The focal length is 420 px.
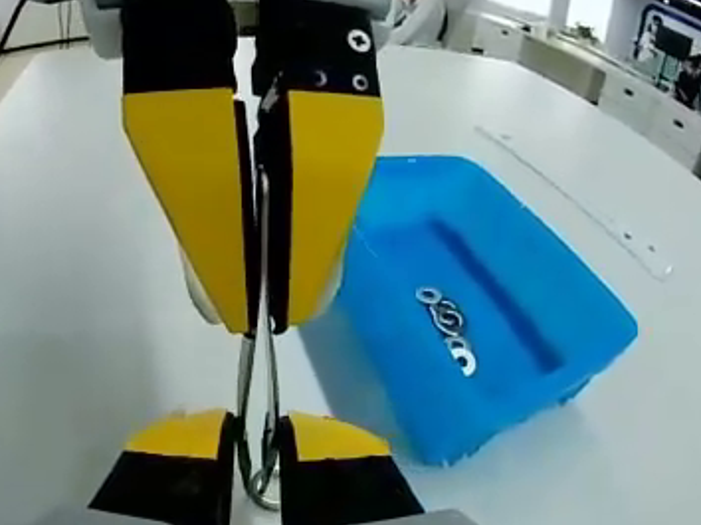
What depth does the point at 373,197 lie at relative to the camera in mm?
258

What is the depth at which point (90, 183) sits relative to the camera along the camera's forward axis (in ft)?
0.84

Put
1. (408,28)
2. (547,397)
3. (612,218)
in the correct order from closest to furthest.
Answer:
(547,397)
(612,218)
(408,28)

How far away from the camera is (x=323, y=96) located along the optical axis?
77 mm

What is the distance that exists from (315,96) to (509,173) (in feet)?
1.24

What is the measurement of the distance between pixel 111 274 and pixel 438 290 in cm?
18.6

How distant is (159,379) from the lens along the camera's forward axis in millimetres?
163

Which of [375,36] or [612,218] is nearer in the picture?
[375,36]

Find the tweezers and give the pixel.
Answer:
[258,333]

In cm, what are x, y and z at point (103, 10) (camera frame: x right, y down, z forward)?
(-4.6, -4.9, 6.0)

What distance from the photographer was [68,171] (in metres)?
0.26

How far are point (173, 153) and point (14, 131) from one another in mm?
387

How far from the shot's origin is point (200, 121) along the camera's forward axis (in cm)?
6.7

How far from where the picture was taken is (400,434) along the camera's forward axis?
170 millimetres

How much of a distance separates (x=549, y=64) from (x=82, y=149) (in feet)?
10.73

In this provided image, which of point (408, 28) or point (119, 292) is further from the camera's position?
point (408, 28)

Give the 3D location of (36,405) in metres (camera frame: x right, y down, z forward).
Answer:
(-0.127, 0.065, 0.133)

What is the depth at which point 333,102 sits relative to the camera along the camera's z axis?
77mm
